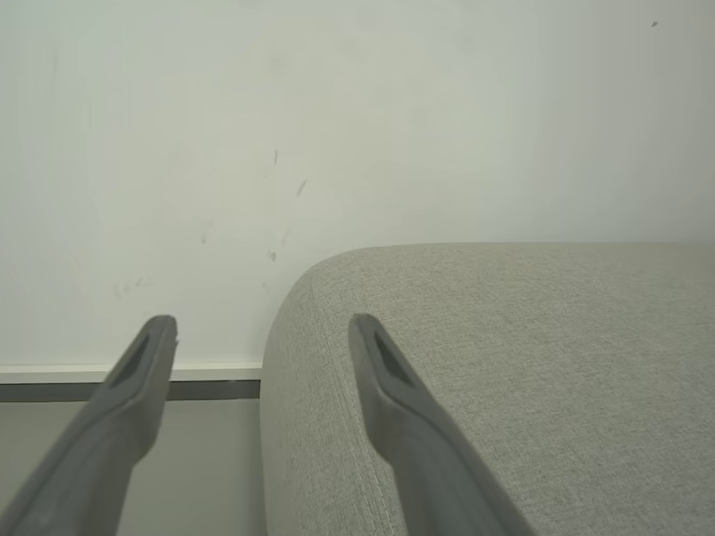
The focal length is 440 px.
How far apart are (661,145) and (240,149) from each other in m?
0.500

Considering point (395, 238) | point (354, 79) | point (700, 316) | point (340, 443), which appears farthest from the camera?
point (395, 238)

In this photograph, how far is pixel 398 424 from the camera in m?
0.080

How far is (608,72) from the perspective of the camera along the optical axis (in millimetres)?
541

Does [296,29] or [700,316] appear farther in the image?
[296,29]

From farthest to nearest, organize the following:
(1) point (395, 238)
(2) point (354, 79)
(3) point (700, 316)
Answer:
(1) point (395, 238)
(2) point (354, 79)
(3) point (700, 316)

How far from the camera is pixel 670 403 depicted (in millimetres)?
246

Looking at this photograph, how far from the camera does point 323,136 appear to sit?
1.628 feet

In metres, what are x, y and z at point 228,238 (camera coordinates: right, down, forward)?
(-0.157, -0.036, 0.519)

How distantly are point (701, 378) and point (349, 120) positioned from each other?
37.7 cm

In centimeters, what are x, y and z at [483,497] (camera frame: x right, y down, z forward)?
(1.8, 3.4, 6.4)

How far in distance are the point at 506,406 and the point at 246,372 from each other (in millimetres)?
439

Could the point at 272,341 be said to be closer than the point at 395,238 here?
Yes

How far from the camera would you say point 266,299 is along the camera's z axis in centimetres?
56.6

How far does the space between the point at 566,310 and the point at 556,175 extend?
0.310 meters

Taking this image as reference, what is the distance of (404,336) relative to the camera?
29.1 centimetres

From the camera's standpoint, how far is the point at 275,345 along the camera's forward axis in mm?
383

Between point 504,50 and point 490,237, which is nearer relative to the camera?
point 504,50

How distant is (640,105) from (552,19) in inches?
6.06

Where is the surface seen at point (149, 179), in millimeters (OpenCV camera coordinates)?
(-232, -101, 469)

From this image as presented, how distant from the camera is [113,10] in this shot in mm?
399

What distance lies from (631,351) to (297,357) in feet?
0.699

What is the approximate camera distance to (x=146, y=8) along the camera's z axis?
405mm
